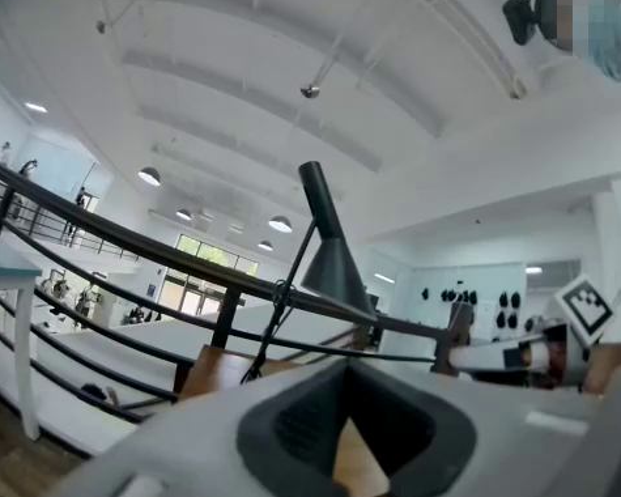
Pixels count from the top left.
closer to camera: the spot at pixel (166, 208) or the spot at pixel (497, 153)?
spot at pixel (497, 153)
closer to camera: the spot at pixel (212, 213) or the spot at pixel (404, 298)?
spot at pixel (404, 298)
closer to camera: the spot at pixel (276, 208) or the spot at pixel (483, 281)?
spot at pixel (483, 281)
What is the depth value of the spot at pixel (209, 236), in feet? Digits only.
23.6
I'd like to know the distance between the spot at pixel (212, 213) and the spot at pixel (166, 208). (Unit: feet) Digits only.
5.7
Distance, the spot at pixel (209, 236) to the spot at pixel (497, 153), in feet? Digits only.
27.1
